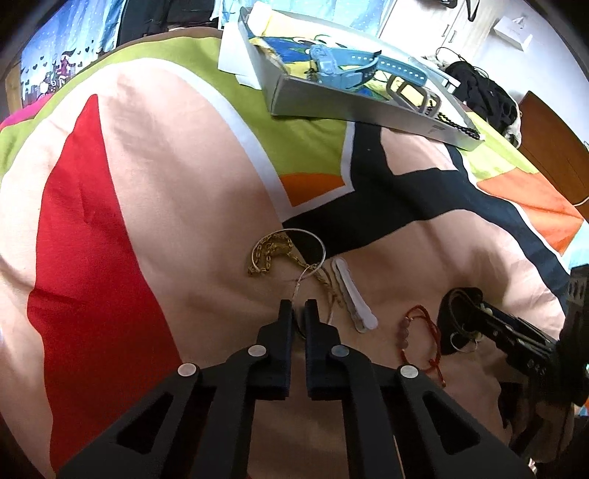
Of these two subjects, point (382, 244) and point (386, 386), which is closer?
point (386, 386)

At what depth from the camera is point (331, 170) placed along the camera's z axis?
0.161 metres

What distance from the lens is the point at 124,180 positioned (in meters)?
0.113

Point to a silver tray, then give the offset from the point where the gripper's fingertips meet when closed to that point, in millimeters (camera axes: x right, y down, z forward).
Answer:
[368, 106], offset (58, -149, 19)

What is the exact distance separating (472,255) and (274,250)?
206mm

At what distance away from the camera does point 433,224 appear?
0.176 metres

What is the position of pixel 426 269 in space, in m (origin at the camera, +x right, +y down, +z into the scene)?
(0.114, 0.018, 0.174)

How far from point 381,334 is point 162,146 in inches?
8.09

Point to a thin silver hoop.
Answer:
(306, 275)

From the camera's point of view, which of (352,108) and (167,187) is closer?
(167,187)

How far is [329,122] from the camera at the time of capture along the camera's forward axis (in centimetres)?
16.3

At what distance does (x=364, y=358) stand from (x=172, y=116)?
0.609 feet

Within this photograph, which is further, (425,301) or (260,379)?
(425,301)

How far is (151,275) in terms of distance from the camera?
0.112 metres

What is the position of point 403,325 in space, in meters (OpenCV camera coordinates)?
(0.084, 0.060, 0.156)

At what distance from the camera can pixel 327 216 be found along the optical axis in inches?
6.18

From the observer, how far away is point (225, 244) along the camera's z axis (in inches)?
5.35

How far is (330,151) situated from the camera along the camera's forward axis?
162mm

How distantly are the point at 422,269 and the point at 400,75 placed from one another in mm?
184

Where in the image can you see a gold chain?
(267, 251)

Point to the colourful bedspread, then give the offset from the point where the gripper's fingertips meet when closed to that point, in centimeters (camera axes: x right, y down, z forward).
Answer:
[147,184], offset (-9.6, -7.6, -1.0)

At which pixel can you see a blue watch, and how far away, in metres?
(342, 70), 0.136 metres
